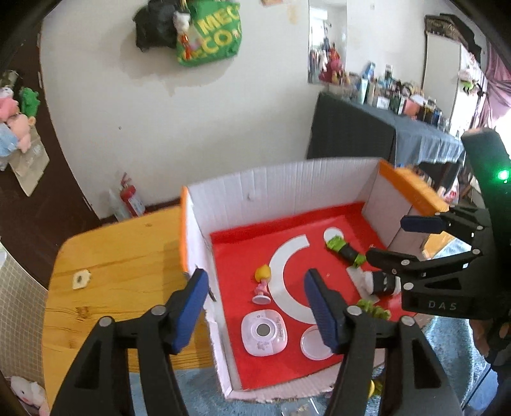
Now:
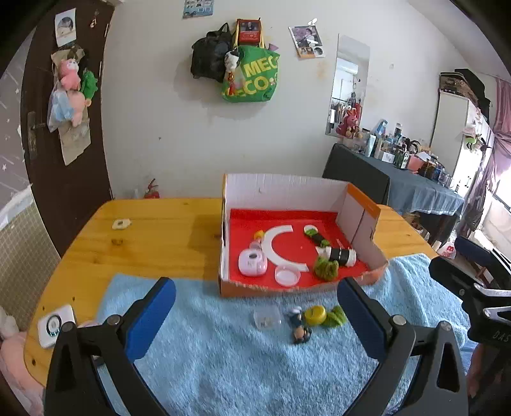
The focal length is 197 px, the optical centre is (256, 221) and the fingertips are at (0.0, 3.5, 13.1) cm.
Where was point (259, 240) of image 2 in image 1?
[265, 282]
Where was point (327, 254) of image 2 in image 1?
[367, 284]
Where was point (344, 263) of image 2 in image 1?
[391, 293]
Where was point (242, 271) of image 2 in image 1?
[252, 353]
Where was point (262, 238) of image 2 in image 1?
[268, 277]
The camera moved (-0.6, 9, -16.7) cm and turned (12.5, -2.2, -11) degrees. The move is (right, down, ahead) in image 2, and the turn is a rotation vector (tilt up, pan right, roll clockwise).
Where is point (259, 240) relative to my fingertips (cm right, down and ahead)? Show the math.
In image 1: (265, 282)
Lens distortion: small
With the camera's turn undone = (265, 282) rotated by (-12.5, 2.2, 11) degrees = (256, 335)
Disparity in y = 335 - 240 = 95 px
Pixels from centre = 335 - 221 = 114 px
Depth = (focal length * move down - pixels from centre * move ahead) / disparity = (197 * 9 - 114 * (-16.7)) / 95 = (1773 - (-1903.8)) / 95 = 3676.8 / 95 = 38.7 cm
Right of the camera = (x - centre x) * depth / focal length = (259 - 256) * 38.7 / 197 = 0.6 cm
Down from the camera = (y - centre y) * depth / focal length = (240 - 221) * 38.7 / 197 = 3.7 cm
From the fingertips = (right, down, depth) - fingertips = (0.6, 3.7, 38.7) - (0.0, 3.5, 13.1) = (0.6, 0.2, 25.6) cm
Between the fingers? no
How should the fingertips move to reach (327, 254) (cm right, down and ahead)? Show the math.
In image 1: (367, 284)
Lens distortion: too large to triangulate
Depth by eye ~ 34.6 cm
Right of the camera ~ 13.3 cm
Down from the camera ~ 6.0 cm
From the fingertips = (right, down, depth) - fingertips = (13.3, 6.0, 34.6) - (0.0, 3.5, 13.1) = (13.3, 2.5, 21.5) cm
Between the fingers? no
